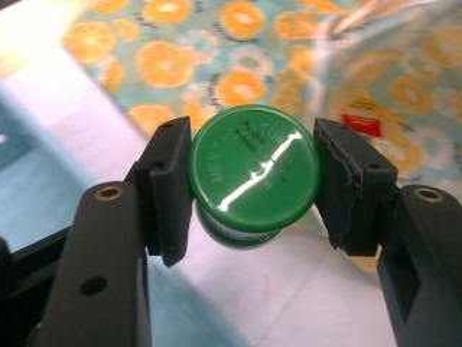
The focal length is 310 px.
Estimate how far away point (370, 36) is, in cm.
34.5
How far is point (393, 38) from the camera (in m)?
0.346
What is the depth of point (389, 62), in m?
0.336
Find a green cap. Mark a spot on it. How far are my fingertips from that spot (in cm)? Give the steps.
Where the fingertips would meet: at (244, 159), depth ≈ 10.8 cm
Green cap: at (254, 169), depth ≈ 8.6 cm
Forward = object depth − fingertip depth = 8.6 − 10.8 = -2.2 cm
Right of the fingertips ≈ 0.2 cm
Down from the fingertips ≈ 0.4 cm
Straight-line distance = √(forward² + right² + down²) = √((-2.2)² + 0.2² + 0.4²) = 2.2 cm
